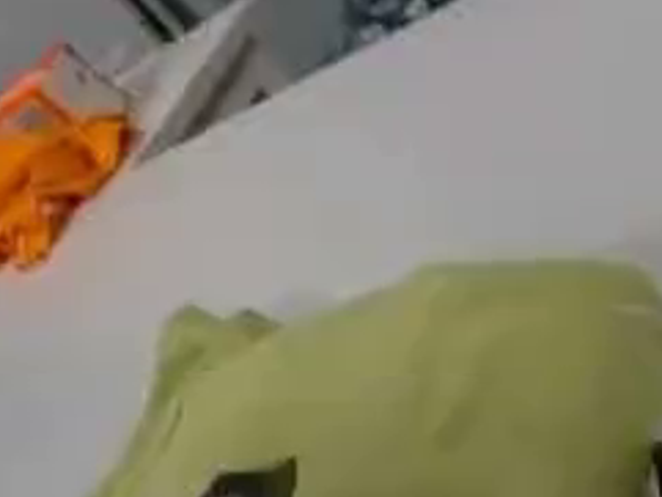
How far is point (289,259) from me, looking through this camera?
48.2 centimeters.
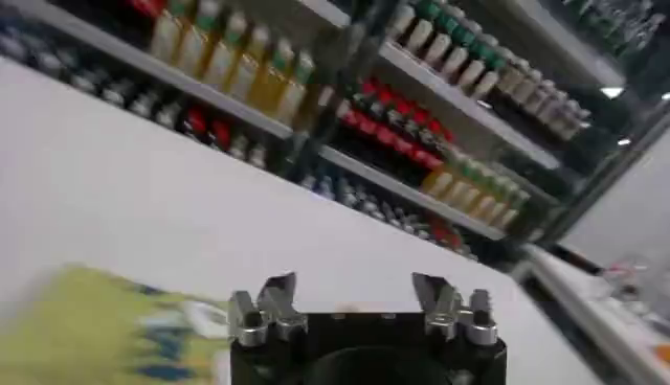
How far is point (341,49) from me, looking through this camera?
95.4 centimeters.
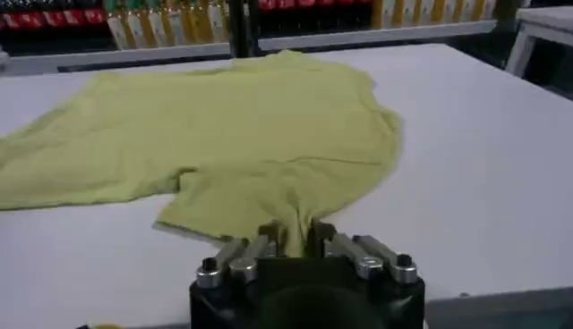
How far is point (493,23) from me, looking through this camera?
110.9 centimeters.
